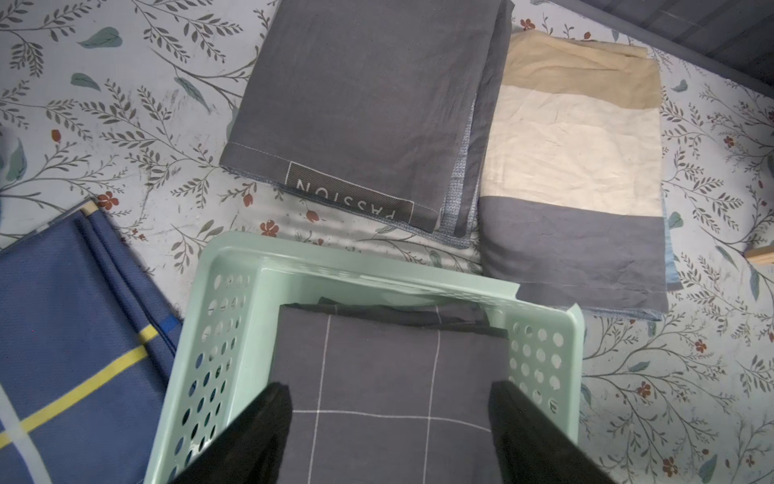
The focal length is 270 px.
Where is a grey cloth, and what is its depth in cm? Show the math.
Location: (369, 78)
Edges: (251, 77), (486, 124)
Span in the image = √((486 - 251)² + (124 - 77)²) = 240 px
Physical span ≈ 22.2 cm
Distance from the camera = focal length · physical span / span in the image = 270 · 22.2 / 240 = 25.0 cm
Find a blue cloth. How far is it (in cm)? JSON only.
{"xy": [82, 301], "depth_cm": 19.8}
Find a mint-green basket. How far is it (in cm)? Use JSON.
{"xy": [256, 273], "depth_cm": 23.4}
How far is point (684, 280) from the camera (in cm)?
31.0
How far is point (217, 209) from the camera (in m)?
0.237
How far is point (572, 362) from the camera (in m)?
0.189
